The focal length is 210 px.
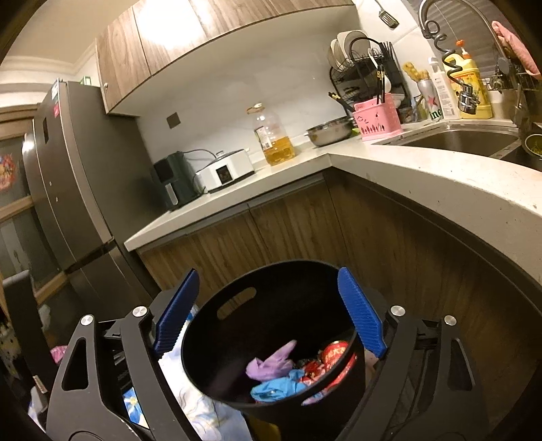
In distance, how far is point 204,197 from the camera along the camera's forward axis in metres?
0.968

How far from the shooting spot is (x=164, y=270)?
86.6cm

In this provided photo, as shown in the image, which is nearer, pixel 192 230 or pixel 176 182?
pixel 192 230

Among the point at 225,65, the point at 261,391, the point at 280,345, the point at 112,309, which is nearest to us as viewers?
the point at 261,391

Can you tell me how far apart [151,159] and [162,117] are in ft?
0.990

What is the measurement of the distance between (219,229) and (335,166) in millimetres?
483

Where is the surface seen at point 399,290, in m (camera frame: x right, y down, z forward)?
(0.346, 0.196, 0.437)

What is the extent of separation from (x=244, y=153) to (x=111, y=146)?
77.8 centimetres

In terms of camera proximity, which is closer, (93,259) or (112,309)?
(93,259)

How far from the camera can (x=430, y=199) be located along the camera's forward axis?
0.609ft

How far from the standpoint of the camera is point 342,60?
76.5 centimetres

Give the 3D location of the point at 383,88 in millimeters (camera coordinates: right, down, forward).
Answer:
(350, -387, 464)

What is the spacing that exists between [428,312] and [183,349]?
1.425 feet

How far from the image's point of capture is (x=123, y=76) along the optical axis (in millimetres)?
741

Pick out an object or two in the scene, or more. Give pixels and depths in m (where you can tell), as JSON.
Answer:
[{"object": "white L-shaped counter", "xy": [423, 176], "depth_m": 0.185}, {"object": "fridge", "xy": [75, 190]}, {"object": "blue wrapper", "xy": [276, 388], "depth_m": 0.224}, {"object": "purple glove", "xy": [271, 365], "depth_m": 0.273}]

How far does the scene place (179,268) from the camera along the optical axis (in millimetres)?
855

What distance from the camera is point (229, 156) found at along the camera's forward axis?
0.936 m

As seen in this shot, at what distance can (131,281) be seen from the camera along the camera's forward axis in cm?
77.2
